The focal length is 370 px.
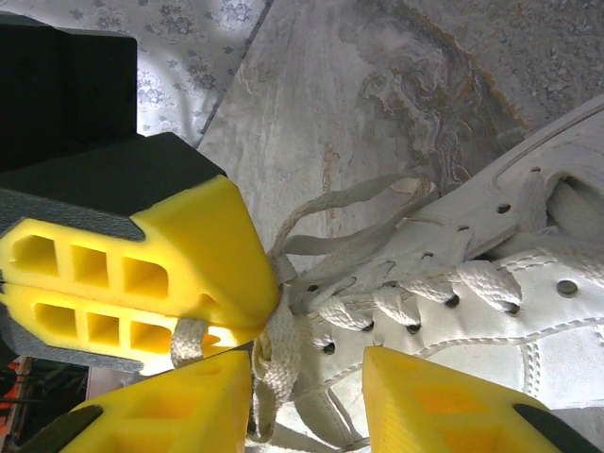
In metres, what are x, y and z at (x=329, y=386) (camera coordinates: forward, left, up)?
(0.111, -0.008, -0.048)

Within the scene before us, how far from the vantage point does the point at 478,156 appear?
192 millimetres

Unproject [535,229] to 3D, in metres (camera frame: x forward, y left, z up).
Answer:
(0.095, -0.060, -0.001)

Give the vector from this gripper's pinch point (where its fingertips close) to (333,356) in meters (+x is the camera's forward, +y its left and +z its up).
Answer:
(0.015, -0.008, -0.003)

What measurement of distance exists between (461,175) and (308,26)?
28.2 centimetres

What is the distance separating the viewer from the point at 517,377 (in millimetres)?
97

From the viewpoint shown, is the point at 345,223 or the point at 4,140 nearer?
the point at 4,140

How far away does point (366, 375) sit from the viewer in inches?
3.45

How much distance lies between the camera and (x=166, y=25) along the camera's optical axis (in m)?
0.526

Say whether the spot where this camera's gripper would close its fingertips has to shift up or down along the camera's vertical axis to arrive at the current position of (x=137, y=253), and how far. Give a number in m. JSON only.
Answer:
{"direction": "up", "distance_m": 0.030}

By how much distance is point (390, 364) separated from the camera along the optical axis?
0.263ft

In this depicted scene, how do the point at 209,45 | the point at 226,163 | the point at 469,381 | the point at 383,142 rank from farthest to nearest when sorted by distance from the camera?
the point at 209,45, the point at 226,163, the point at 383,142, the point at 469,381

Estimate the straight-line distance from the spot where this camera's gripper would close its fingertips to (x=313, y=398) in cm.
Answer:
2.5

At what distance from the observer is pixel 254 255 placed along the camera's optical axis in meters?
0.097

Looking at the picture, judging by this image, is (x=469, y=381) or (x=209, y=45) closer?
(x=469, y=381)

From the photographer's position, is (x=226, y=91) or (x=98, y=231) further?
(x=226, y=91)

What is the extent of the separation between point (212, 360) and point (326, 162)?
9.34 inches

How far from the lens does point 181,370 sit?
0.078 metres

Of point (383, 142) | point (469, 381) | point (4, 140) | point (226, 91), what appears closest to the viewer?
point (469, 381)

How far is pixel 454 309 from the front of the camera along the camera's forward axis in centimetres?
9.8

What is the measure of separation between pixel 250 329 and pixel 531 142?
11.4 cm

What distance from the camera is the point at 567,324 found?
86 mm

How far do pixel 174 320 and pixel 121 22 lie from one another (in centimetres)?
56.0

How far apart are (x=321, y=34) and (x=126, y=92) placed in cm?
29.3

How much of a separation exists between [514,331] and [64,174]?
115mm

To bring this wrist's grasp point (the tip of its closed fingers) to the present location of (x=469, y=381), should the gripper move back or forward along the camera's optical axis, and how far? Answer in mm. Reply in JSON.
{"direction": "back", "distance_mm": 22}

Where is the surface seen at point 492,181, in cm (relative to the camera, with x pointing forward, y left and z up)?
(12.7, -6.6, 1.6)
